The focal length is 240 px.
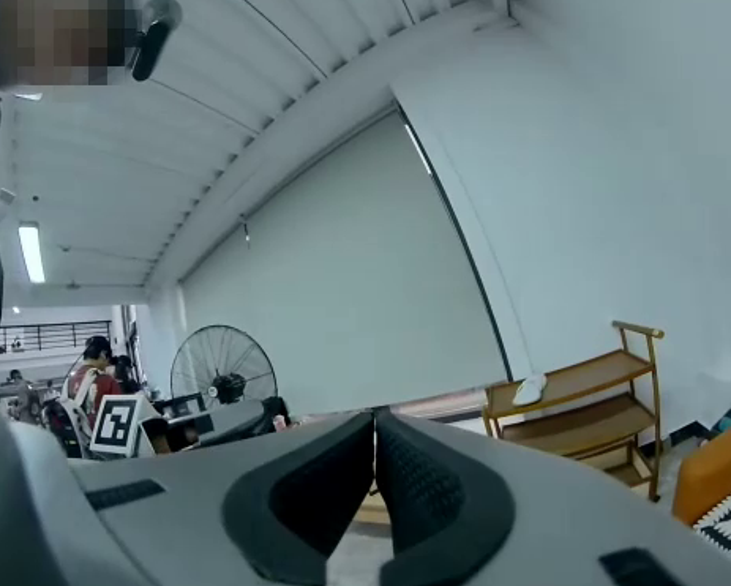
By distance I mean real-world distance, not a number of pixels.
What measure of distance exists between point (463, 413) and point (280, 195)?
2255 mm

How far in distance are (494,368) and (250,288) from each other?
2170 mm

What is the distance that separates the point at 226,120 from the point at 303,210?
985mm

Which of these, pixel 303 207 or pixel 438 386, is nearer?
pixel 438 386

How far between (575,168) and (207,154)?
2.642 metres

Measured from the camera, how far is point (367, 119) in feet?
5.213

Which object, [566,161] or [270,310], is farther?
[270,310]

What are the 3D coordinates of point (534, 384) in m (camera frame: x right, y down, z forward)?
(0.671, 0.364, 0.791)

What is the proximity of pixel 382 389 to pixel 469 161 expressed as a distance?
1.456m

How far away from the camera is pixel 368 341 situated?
1579 millimetres

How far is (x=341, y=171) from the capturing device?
1.709 m

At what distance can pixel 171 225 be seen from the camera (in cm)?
242.2

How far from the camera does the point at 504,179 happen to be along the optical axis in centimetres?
100.4

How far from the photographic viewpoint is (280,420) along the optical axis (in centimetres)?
183.1

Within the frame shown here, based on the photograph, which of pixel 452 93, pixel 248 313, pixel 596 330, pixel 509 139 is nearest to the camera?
pixel 596 330

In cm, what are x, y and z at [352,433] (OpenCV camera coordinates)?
(-0.6, 5.8, 9.0)

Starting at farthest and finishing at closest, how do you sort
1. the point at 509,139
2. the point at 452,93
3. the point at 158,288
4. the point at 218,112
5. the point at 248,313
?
the point at 158,288 > the point at 248,313 > the point at 218,112 > the point at 452,93 > the point at 509,139

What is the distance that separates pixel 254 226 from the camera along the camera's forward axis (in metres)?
2.207

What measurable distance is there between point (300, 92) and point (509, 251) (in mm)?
1861

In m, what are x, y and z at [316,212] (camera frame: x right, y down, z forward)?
(-0.385, -0.630, 1.818)

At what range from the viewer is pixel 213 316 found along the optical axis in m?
2.615

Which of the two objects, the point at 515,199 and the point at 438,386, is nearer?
the point at 515,199

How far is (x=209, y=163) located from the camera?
73.85 inches
